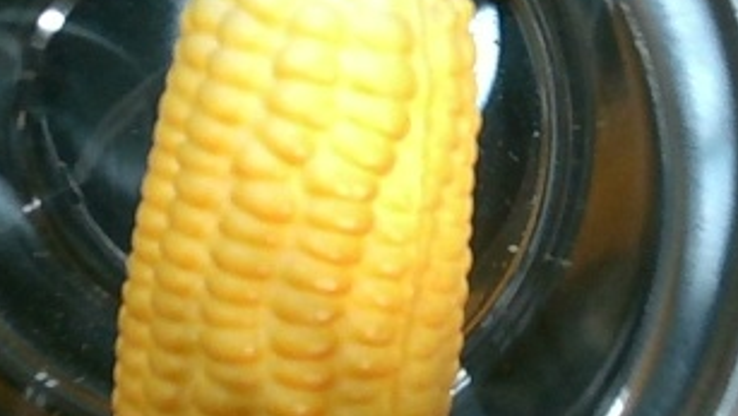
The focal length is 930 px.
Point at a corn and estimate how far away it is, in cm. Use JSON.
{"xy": [294, 294], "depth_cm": 10.7}
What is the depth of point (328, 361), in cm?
10.8
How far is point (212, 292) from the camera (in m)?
0.109
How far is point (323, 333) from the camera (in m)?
0.108
